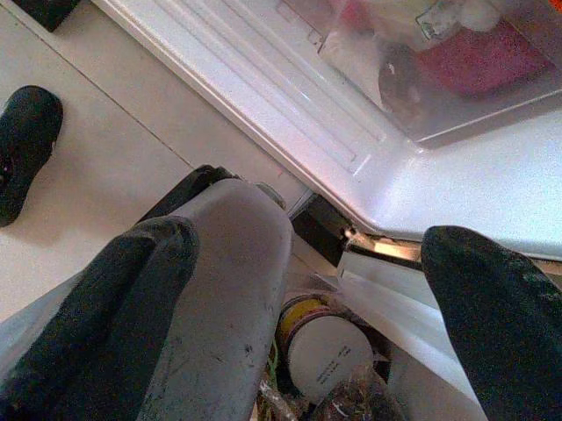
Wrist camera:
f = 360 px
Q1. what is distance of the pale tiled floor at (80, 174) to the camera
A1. 21 inches or so.

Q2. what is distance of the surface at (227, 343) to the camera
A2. 4 inches or so.

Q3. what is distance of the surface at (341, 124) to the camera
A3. 18 inches or so.

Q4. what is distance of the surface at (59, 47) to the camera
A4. 21 inches or so.

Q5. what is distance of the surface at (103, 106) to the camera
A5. 21 inches or so.

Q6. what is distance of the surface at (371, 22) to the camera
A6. 14 inches or so.

